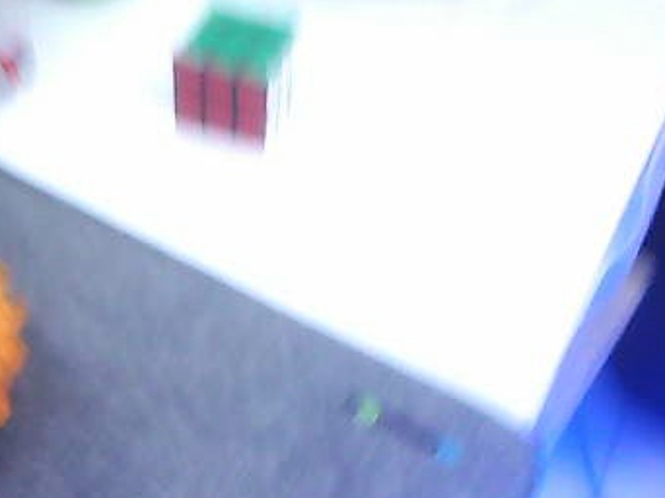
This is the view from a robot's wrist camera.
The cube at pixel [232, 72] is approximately 5 centimetres in width.
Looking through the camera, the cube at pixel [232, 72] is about 47 centimetres away.
